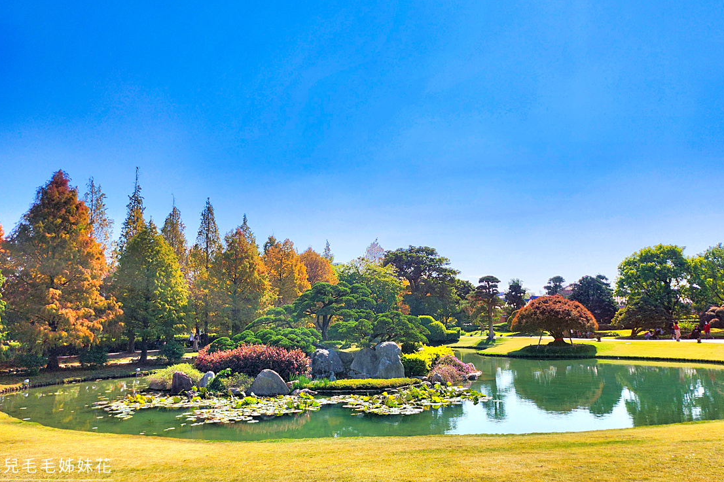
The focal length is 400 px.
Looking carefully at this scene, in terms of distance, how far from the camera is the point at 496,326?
59.2 metres

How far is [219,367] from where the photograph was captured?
17.9m

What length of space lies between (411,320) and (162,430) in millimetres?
13575

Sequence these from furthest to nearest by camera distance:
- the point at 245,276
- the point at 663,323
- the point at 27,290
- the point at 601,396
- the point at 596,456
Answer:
1. the point at 663,323
2. the point at 245,276
3. the point at 27,290
4. the point at 601,396
5. the point at 596,456

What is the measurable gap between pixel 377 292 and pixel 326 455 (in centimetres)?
2562

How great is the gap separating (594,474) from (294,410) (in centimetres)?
1053

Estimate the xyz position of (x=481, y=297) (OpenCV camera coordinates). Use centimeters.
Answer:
(1284, 610, 4254)

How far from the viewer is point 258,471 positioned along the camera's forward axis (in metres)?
5.80

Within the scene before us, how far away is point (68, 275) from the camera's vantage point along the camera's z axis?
865 inches

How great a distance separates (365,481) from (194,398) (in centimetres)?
1284

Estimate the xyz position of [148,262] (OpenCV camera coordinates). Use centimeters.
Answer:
(-1418, 147, 2646)

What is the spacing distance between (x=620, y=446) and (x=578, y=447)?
28.2 inches

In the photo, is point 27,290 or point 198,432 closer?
point 198,432

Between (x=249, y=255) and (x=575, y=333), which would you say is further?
(x=575, y=333)

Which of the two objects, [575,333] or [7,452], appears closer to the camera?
[7,452]

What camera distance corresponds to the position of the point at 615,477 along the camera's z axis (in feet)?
17.5

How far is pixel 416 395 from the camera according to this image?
15.4m

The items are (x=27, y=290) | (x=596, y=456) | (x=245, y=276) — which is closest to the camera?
(x=596, y=456)

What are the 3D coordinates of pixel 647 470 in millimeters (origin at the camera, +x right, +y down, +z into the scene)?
(4048, 3268, 5579)

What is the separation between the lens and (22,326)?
1985 centimetres

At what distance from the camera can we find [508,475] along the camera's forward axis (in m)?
5.44

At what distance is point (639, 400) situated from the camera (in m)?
14.3

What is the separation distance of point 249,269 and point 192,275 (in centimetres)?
1706
